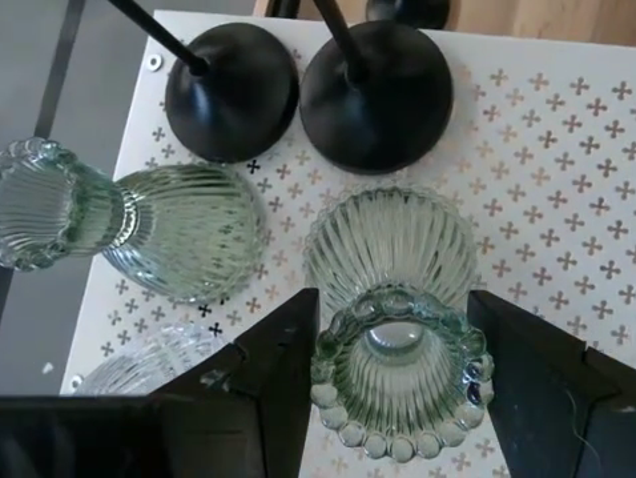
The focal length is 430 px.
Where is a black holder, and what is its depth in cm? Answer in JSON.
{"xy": [230, 93], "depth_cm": 17.5}
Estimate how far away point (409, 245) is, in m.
0.110
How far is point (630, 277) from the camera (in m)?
0.149
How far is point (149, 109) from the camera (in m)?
0.195
